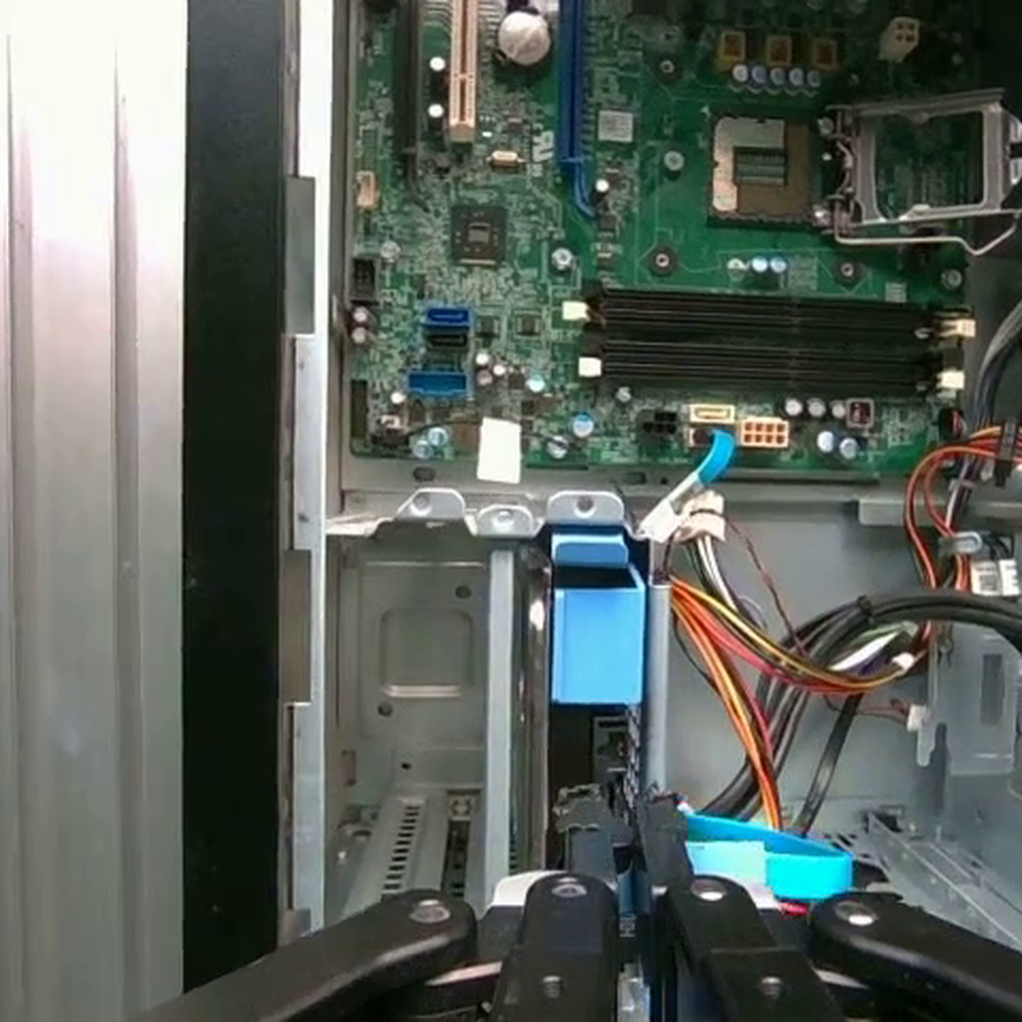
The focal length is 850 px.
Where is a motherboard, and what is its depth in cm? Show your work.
Pixel: (641, 233)
Edges: (355, 217), (953, 241)
Apparent size = sqrt((953 - 355)**2 + (241 - 217)**2) = 598 px
Physical size ~ 23.3 cm
Depth = focal length * physical size / apparent size = 850 * 23.3 / 598 = 33.1 cm
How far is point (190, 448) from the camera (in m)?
0.166
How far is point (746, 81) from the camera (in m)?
0.331
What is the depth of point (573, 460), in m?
0.332
